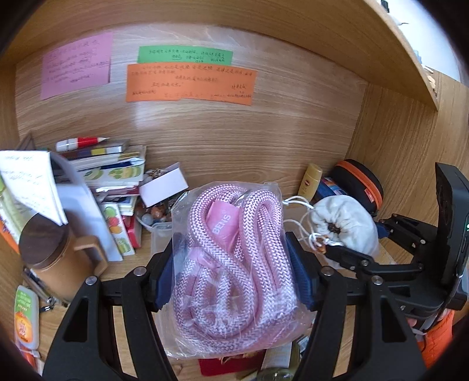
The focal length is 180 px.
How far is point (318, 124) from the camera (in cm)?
35.3
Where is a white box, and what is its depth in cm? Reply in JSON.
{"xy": [171, 183], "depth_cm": 24.4}
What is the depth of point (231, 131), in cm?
30.7
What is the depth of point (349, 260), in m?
0.128
